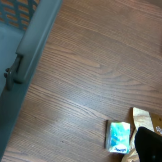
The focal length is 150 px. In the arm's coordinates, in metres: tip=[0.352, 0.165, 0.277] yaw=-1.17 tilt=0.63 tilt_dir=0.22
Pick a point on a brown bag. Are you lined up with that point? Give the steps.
Brown bag: pixel (154, 126)
Where the gripper would land, going straight down: (50, 112)
Gap right in the picture ≈ 0.257 m
Gap up in the picture ≈ -0.033 m
Picture right, in the arm's axes = (cos(yaw), sin(yaw)) = (cos(-1.17), sin(-1.17)) = (0.390, -0.921)
Picture up, in the arm's axes = (-sin(yaw), cos(yaw)) = (0.921, 0.390)
Move = gap right × picture right + gap up × picture up = 0.257 × (0.390, -0.921) + (-0.033) × (0.921, 0.390) = (0.070, -0.250) m
New position = tip + move = (0.352, 0.165) + (0.070, -0.250) = (0.422, -0.085) m
Distance to move = √(0.070² + (-0.250)²) = 0.260 m
Lined up (within 0.02 m)? 0.260 ≥ 0.02, so no
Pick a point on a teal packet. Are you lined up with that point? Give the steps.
Teal packet: pixel (119, 136)
Where the gripper would land, going straight down: (50, 112)
Gap right in the picture ≈ 0.166 m
Gap up in the picture ≈ -0.056 m
Picture right, in the arm's axes = (cos(yaw), sin(yaw)) = (cos(-1.17), sin(-1.17)) = (0.390, -0.921)
Picture up, in the arm's axes = (-sin(yaw), cos(yaw)) = (0.921, 0.390)
Move = gap right × picture right + gap up × picture up = 0.166 × (0.390, -0.921) + (-0.056) × (0.921, 0.390) = (0.013, -0.175) m
New position = tip + move = (0.352, 0.165) + (0.013, -0.175) = (0.365, -0.010) m
Distance to move = √(0.013² + (-0.175)²) = 0.175 m
Lined up (within 0.02 m)? 0.175 ≥ 0.02, so no
